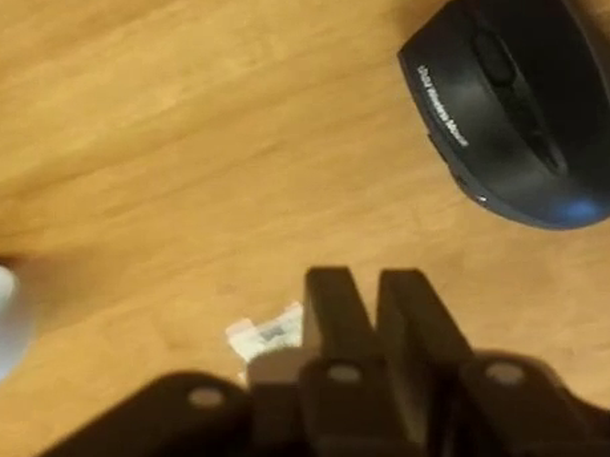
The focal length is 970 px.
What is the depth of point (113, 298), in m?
0.415
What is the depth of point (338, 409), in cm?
11.9
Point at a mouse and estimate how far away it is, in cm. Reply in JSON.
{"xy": [529, 100], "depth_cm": 31.5}
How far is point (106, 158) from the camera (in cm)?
37.8
